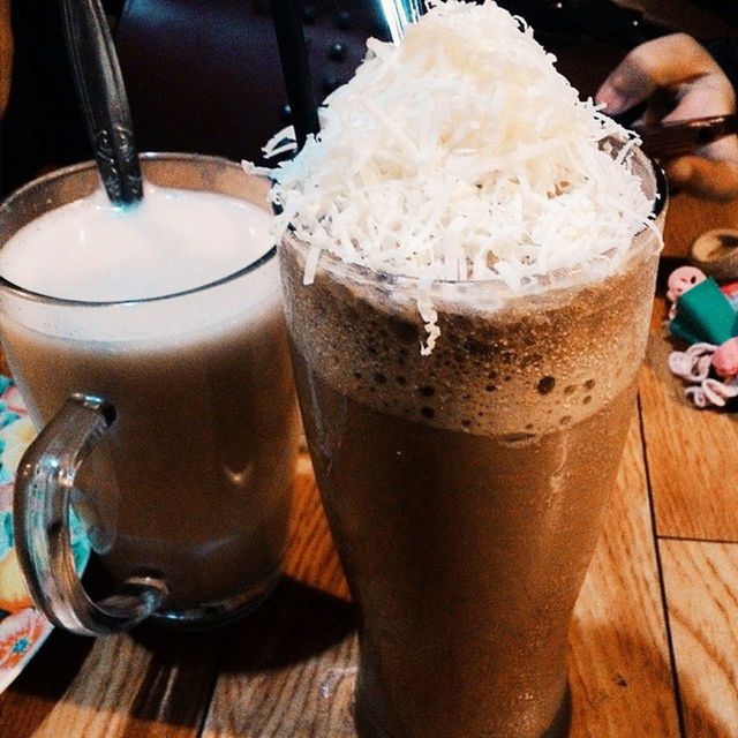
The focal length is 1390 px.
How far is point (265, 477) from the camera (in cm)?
49.1
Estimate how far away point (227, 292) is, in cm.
44.4
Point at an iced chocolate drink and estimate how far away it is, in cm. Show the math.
Position in the image: (466, 482)
Edge pixels: (459, 735), (469, 285)
Size in the image = √((469 - 459)² + (735 - 285)²) = 450 px
Actual size ≈ 12.8 cm
Depth = focal length · actual size / size in the image = 1390 · 12.8 / 450 = 39.5 cm
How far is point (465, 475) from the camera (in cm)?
38.8
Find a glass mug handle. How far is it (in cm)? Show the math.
Position in the image: (54, 527)
Edge pixels: (54, 416), (89, 633)
Size in the image = √((89 - 54)² + (633 - 416)²) = 220 px
Actual size ≈ 6.6 cm
Depth = focal length · actual size / size in the image = 1390 · 6.6 / 220 = 41.7 cm
